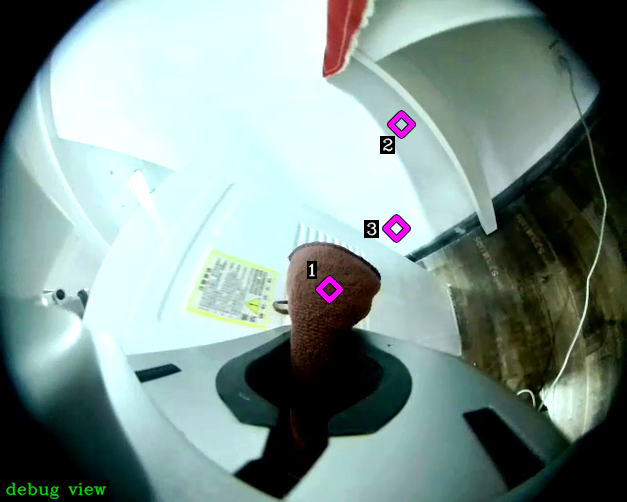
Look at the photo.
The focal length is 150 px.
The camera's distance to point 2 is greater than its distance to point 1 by 15.0 cm.
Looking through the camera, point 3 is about 47.8 cm away.
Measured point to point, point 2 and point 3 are 33.1 cm apart.
